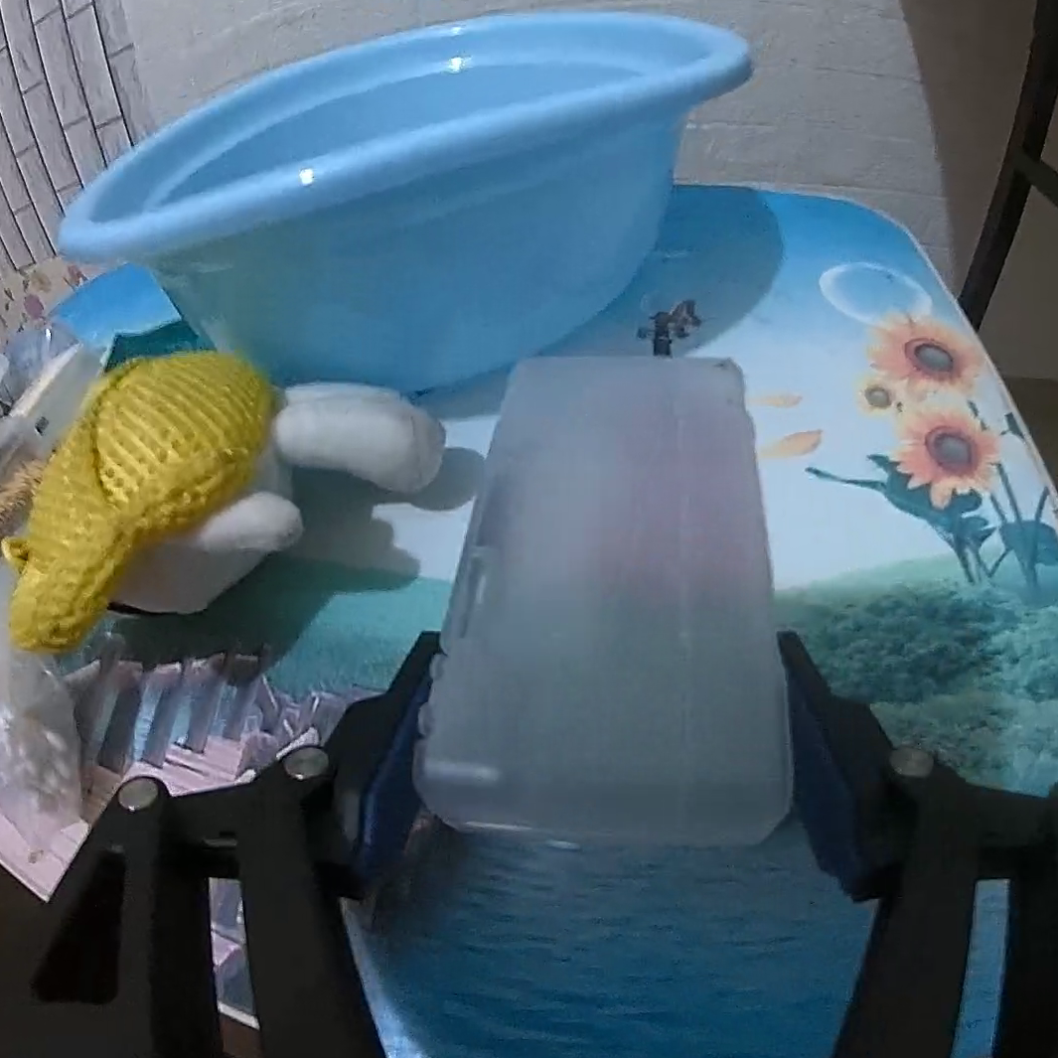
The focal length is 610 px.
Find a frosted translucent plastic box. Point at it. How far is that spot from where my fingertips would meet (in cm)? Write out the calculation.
Where the fingertips would meet: at (615, 650), depth ≈ 12.9 cm
Frosted translucent plastic box: at (617, 598), depth ≈ 10.6 cm
Forward = object depth - fingertip depth = 10.6 - 12.9 = -2.3 cm
Right of the fingertips ≈ 0.0 cm
Down from the fingertips ≈ -1.6 cm
Straight-line distance = sqrt(forward^2 + right^2 + down^2) = sqrt((-2.3)^2 + 0.0^2 + (-1.6)^2) = 2.8 cm
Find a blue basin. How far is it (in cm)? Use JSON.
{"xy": [418, 230], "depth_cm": 12.9}
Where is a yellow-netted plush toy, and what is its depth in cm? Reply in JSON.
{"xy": [140, 489], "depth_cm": 9.5}
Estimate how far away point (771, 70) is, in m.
0.544
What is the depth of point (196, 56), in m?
0.480
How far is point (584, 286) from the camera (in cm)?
18.1
